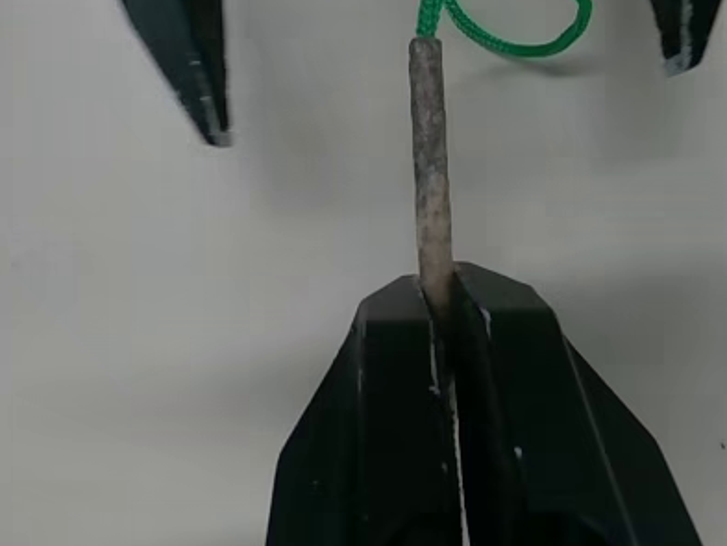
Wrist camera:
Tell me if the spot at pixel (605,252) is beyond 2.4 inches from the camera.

yes

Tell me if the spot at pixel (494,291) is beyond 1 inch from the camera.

yes

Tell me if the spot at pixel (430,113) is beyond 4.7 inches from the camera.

no

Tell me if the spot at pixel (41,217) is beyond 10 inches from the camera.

no

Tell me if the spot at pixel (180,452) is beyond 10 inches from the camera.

no

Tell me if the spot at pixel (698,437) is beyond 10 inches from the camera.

no

